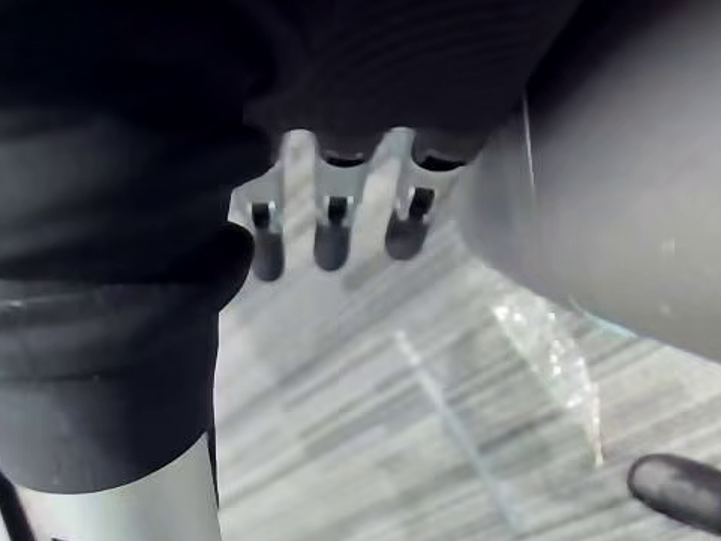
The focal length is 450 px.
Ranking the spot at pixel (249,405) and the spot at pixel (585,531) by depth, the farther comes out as the spot at pixel (249,405).
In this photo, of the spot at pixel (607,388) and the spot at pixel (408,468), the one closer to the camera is the spot at pixel (607,388).
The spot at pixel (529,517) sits 607 millimeters from the camera.
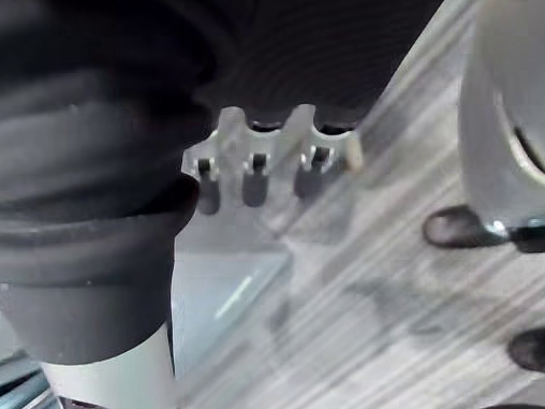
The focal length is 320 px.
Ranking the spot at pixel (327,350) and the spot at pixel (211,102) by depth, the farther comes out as the spot at pixel (327,350).
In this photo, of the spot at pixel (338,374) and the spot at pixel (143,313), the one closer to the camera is the spot at pixel (143,313).
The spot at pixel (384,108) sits 609 millimeters from the camera.
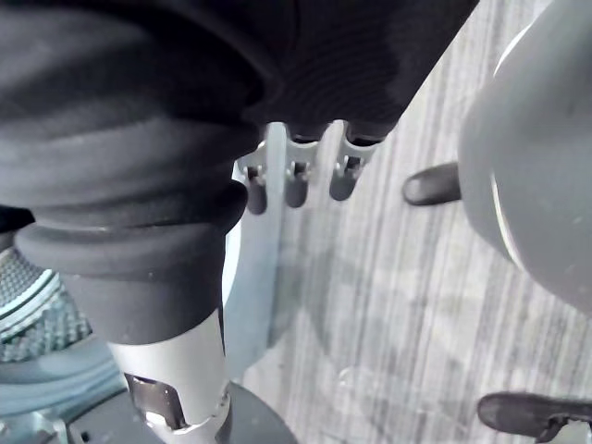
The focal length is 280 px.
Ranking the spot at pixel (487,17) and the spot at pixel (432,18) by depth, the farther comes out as the spot at pixel (487,17).
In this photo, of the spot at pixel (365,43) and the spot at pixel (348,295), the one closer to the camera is the spot at pixel (365,43).
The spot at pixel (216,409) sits 82 millimeters from the camera.
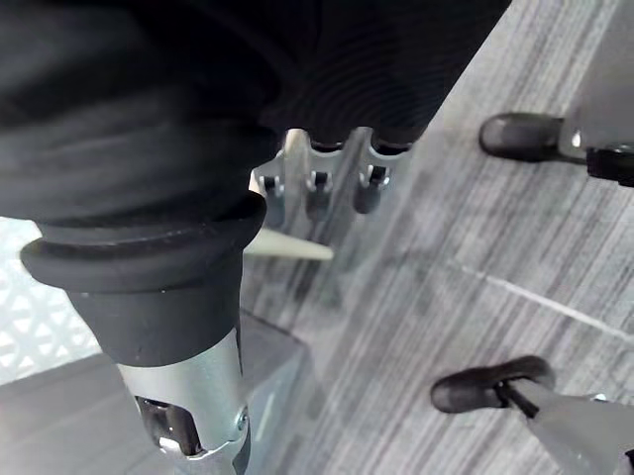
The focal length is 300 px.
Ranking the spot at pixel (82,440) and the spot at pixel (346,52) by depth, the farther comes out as the spot at pixel (82,440).
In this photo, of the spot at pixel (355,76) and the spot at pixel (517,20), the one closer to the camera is the spot at pixel (355,76).
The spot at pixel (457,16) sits 61 millimeters from the camera.
